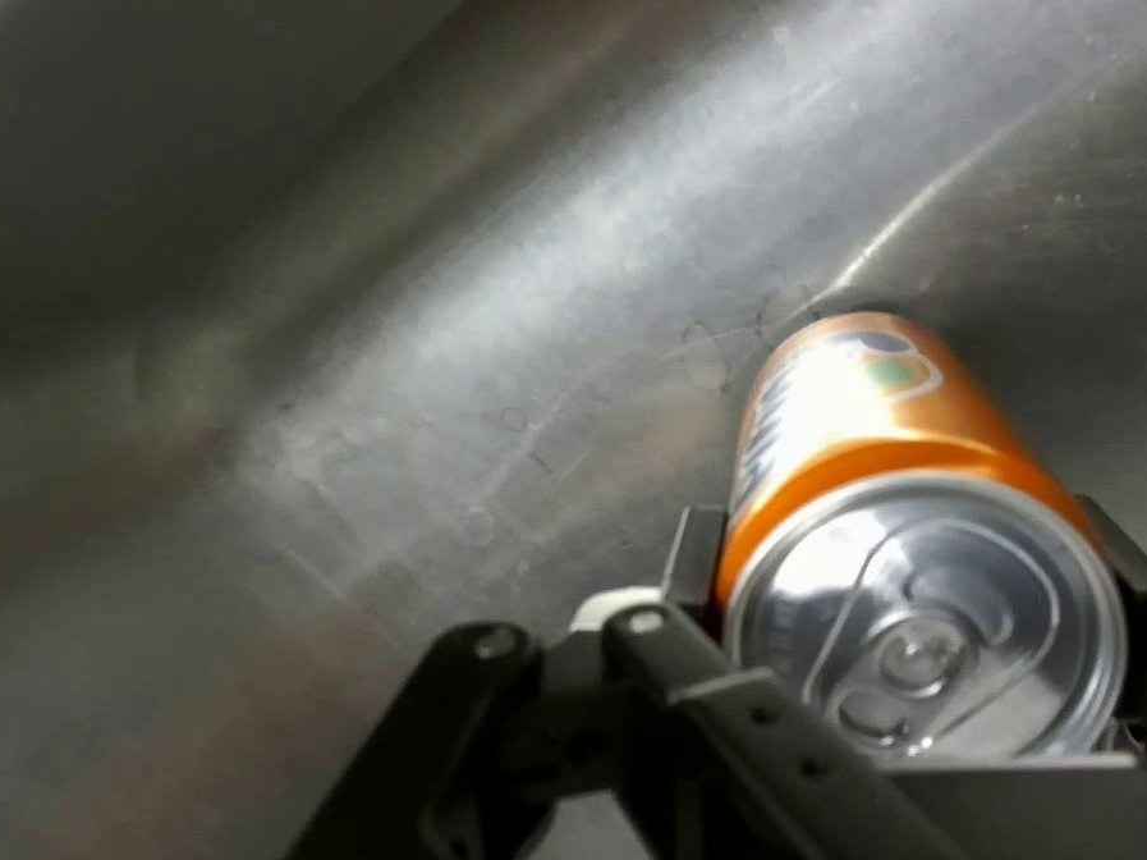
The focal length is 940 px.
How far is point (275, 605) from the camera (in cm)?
23.4
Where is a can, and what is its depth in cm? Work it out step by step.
Location: (917, 593)
Edges: (726, 534), (1095, 534)
Apparent size = 1095 - 726 = 369 px
Real size ≈ 5.2 cm
Distance from the camera = focal length · real size / apparent size = 940 · 5.2 / 369 = 13.2 cm
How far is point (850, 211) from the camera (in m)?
0.201
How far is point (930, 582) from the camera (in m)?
0.133
